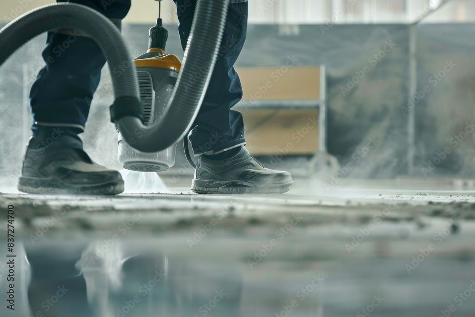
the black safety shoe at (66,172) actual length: 0.27 m.
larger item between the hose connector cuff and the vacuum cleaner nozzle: The vacuum cleaner nozzle.
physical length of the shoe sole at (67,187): 0.28 m.
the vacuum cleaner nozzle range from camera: 1.75 m.
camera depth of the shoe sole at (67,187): 1.53 m.
